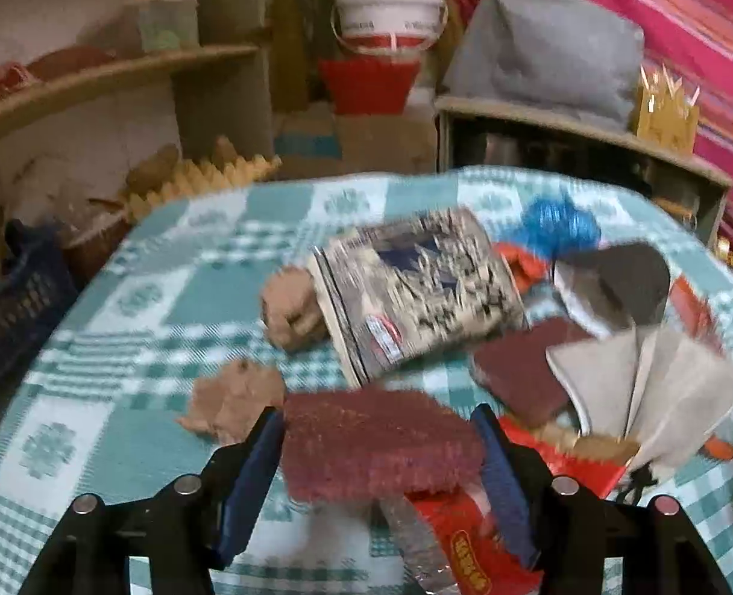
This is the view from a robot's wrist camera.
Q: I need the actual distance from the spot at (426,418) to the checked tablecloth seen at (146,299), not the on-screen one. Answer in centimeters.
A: 25.8
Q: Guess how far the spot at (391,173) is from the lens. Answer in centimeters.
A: 70.7
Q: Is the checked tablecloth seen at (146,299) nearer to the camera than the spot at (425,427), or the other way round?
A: spot at (425,427)
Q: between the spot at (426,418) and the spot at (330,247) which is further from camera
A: spot at (330,247)
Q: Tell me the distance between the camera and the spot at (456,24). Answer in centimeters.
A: 81.4
